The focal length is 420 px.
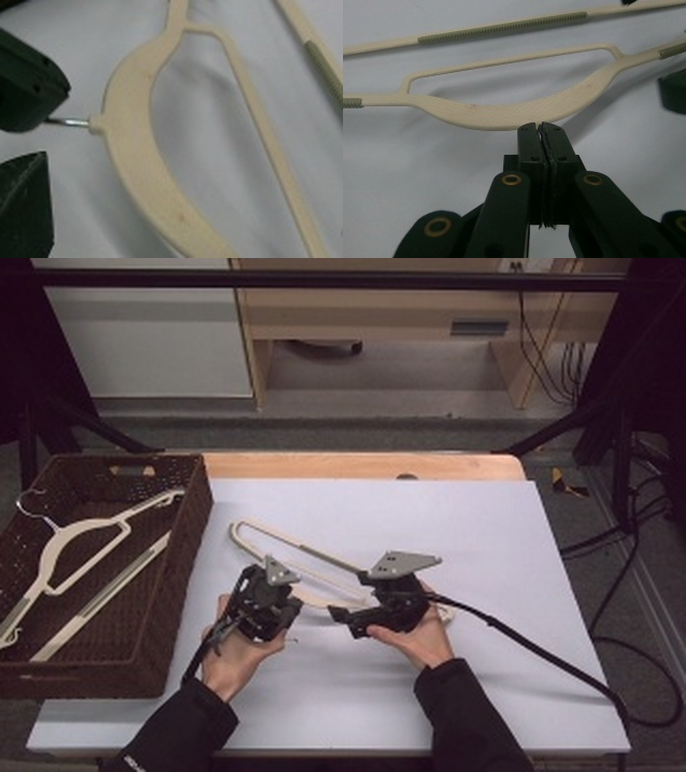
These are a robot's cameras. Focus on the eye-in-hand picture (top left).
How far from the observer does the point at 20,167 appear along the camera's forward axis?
3.41 inches

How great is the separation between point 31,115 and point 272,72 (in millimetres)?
144

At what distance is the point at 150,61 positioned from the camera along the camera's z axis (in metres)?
0.18

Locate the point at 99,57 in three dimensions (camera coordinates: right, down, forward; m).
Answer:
(-0.044, -0.044, 0.261)

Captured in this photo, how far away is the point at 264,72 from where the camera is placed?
0.772 ft

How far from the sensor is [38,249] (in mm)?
87

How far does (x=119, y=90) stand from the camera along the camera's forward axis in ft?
0.53

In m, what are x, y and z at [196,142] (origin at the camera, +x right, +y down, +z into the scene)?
(0.012, 0.007, 0.205)

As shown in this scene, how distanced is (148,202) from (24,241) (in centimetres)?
5.7

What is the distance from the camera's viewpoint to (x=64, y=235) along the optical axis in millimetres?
177

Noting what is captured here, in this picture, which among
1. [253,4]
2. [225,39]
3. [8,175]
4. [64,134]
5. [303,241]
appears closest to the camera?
[8,175]

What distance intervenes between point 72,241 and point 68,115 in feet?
0.25

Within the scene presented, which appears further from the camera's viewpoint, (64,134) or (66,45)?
(66,45)

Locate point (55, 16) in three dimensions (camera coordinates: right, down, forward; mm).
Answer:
(-82, -79, 299)

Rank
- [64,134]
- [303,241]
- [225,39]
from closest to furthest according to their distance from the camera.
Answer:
[303,241]
[64,134]
[225,39]

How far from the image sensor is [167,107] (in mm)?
225

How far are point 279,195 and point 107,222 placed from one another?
0.07 meters

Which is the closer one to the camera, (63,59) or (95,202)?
(95,202)

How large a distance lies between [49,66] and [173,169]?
0.261 feet

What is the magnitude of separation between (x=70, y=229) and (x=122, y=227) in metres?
0.02

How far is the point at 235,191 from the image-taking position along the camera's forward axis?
184 millimetres

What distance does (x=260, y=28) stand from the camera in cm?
26.5

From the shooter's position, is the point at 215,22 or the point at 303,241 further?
the point at 215,22
